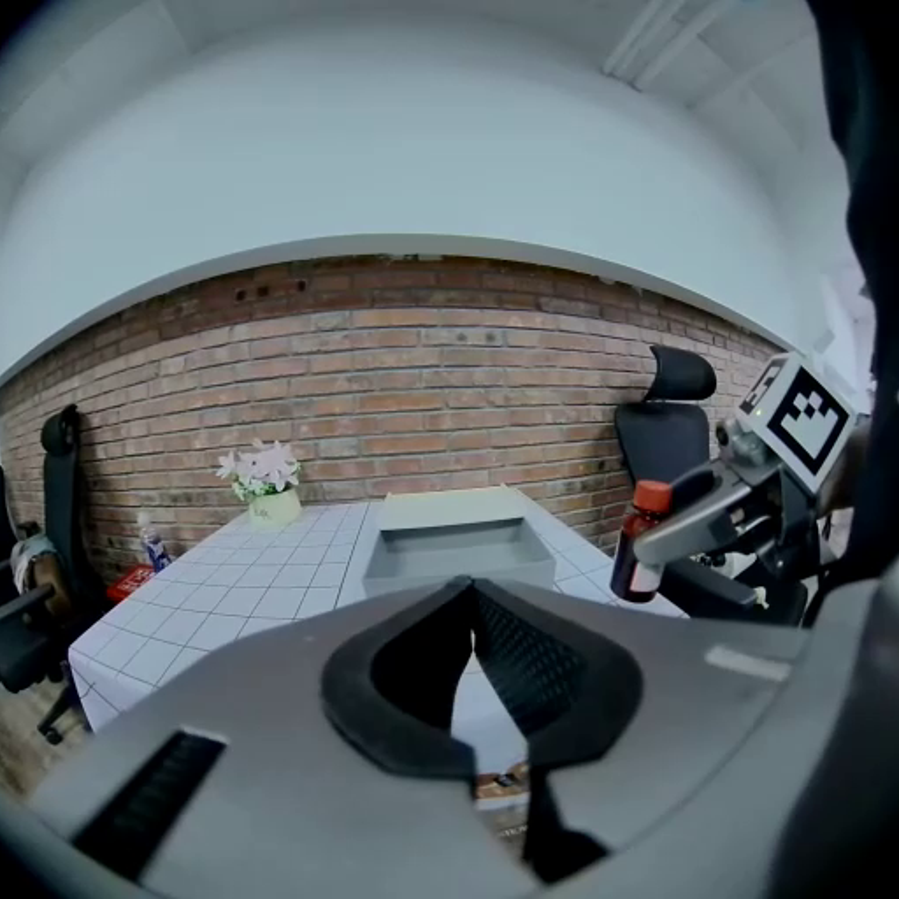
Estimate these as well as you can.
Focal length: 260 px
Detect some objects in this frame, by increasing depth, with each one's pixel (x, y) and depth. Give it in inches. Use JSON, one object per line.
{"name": "gray storage box", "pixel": [402, 559], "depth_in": 16.2}
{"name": "white flower pot", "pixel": [280, 510], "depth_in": 21.6}
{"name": "black office chair", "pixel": [664, 436], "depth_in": 29.6}

